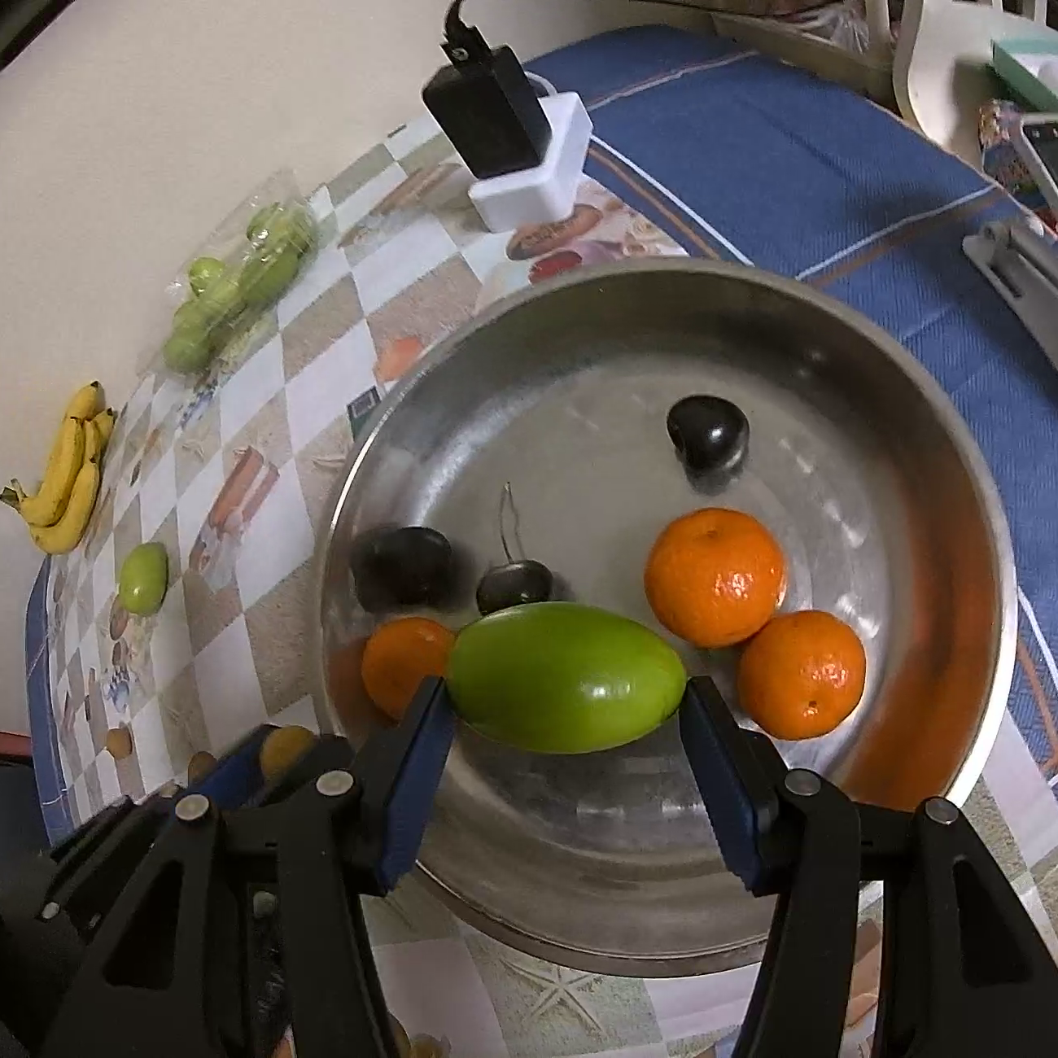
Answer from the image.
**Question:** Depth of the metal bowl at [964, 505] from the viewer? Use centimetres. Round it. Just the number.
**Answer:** 11

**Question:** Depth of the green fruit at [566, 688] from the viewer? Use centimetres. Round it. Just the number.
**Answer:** 10

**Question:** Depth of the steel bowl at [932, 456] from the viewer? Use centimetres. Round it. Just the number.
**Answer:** 12

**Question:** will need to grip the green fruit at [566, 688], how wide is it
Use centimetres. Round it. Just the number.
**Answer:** 3

